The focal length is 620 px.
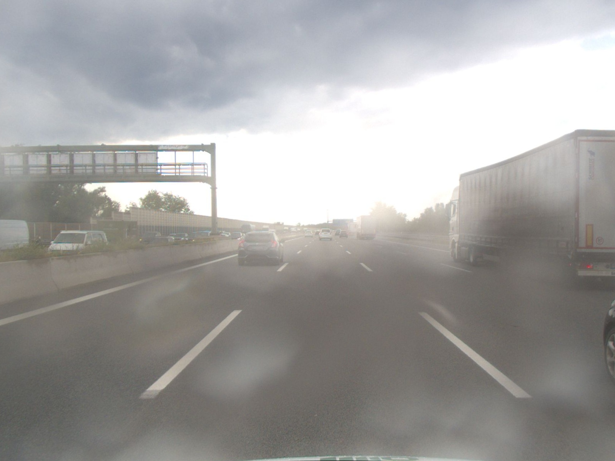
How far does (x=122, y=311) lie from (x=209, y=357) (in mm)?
5044

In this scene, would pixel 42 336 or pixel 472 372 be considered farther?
pixel 42 336

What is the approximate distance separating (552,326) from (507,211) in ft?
42.4

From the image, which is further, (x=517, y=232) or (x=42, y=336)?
(x=517, y=232)

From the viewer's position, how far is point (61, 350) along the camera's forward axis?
804 cm

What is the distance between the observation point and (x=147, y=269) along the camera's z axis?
22935 millimetres

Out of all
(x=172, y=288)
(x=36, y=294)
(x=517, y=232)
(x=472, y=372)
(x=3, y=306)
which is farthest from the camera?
(x=517, y=232)

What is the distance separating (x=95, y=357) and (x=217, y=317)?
134 inches

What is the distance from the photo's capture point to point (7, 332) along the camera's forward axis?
31.1 feet

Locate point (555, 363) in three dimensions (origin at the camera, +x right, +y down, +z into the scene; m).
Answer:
(2.87, 1.47, 7.06)

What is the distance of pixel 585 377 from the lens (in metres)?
6.39

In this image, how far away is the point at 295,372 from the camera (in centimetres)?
667

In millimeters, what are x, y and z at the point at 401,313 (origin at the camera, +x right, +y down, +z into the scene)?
(1727, 1459, 11368)

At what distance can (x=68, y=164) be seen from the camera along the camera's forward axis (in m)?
52.2

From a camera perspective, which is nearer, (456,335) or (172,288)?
(456,335)

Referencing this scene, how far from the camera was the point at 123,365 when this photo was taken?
281 inches

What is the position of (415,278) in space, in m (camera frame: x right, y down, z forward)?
(3.40, 1.44, 19.35)

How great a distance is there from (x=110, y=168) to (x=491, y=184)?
3682cm

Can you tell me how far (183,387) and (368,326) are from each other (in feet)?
14.0

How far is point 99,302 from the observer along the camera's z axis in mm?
13210

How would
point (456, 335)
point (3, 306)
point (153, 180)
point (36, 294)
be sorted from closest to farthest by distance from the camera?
1. point (456, 335)
2. point (3, 306)
3. point (36, 294)
4. point (153, 180)

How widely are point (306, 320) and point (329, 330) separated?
112cm

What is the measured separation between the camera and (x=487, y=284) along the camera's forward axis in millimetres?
17423
